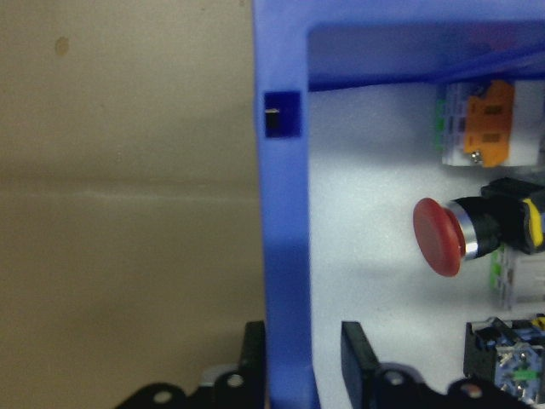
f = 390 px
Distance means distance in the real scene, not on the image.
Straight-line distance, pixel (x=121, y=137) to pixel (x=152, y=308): four inches.
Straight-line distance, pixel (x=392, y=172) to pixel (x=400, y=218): one inch.
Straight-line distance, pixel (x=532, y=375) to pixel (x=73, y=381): eleven inches.
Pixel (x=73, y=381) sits ten inches from the camera.
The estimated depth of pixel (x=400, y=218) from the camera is nine inches.
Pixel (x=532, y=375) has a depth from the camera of eight inches.
